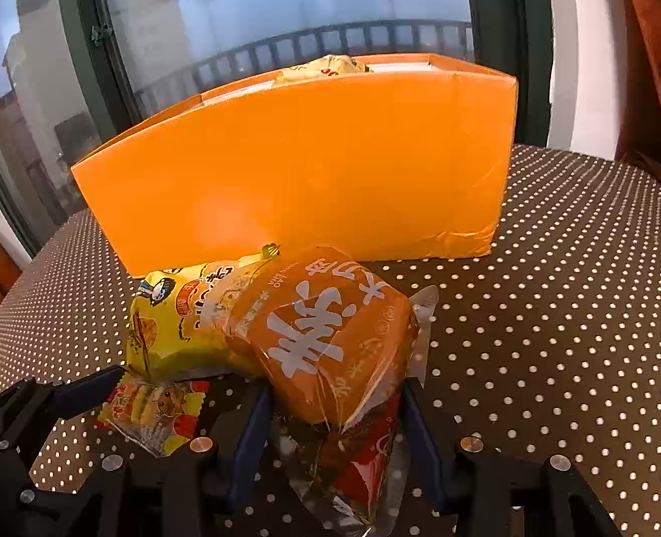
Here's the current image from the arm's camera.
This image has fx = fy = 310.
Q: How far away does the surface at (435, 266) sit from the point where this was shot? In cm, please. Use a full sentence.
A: Looking through the camera, the surface at (435, 266) is about 18.5cm away.
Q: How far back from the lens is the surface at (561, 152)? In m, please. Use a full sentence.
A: The camera is separated from the surface at (561, 152) by 0.303m.
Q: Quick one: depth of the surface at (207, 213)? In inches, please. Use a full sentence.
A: The depth of the surface at (207, 213) is 7.1in.
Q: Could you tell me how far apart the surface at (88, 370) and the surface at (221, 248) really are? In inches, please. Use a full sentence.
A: The vector from the surface at (88, 370) to the surface at (221, 248) has a length of 5.5in.
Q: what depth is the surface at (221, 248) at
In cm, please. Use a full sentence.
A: Looking through the camera, the surface at (221, 248) is about 20.0cm away.
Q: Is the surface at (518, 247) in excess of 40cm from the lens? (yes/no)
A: no
